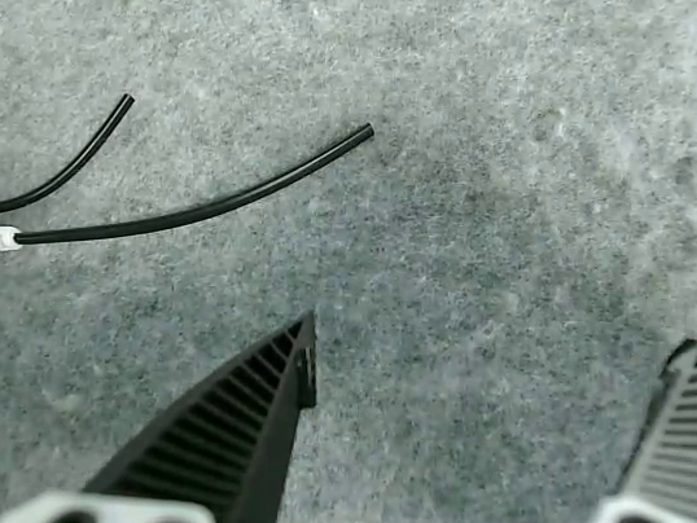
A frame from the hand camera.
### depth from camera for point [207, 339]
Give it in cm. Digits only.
19.3

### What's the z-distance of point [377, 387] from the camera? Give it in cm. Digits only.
18.6

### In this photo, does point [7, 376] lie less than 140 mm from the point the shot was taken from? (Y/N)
N

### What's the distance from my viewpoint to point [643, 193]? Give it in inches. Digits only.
7.7

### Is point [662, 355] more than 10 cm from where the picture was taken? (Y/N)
Y

